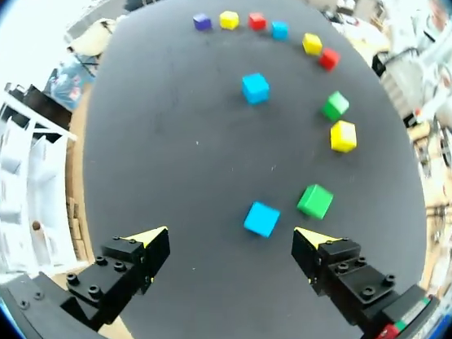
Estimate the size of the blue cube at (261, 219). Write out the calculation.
Real size ≈ 3.3 cm
Edge pixels: (248, 213), (275, 226)
Apparent size = √((275 − 248)² + (226 − 213)²) = 30 px
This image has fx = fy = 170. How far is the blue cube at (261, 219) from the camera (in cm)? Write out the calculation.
Distance from the camera = focal length × real size / apparent size = 170 × 3.3 / 30 = 18.7 cm
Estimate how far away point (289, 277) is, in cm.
18.8
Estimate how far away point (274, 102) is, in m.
0.246
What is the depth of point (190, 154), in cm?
23.4
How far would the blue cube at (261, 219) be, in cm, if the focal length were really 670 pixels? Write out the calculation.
Distance from the camera = focal length × real size / apparent size = 670 × 3.3 / 30 = 73.7 cm
